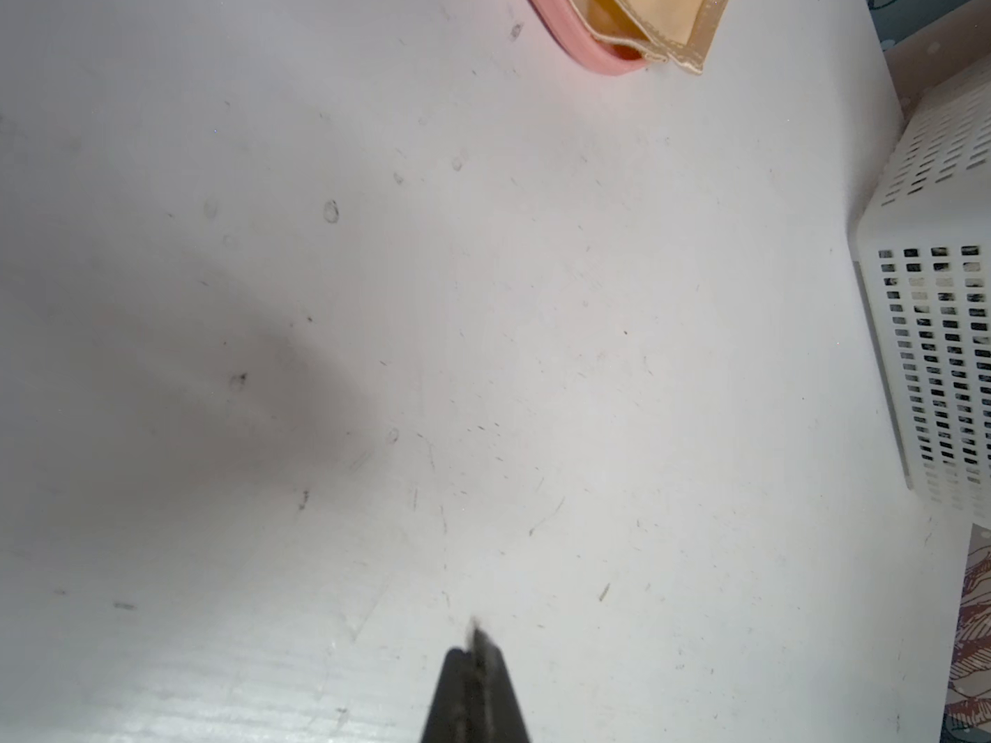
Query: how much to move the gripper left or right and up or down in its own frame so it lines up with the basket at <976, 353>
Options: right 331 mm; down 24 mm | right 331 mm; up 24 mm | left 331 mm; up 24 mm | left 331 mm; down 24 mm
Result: right 331 mm; down 24 mm
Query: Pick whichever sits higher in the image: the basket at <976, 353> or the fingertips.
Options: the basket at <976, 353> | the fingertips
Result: the basket at <976, 353>
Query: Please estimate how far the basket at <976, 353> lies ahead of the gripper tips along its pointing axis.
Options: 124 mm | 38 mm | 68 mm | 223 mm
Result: 223 mm
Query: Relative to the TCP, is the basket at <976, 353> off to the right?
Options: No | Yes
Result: Yes
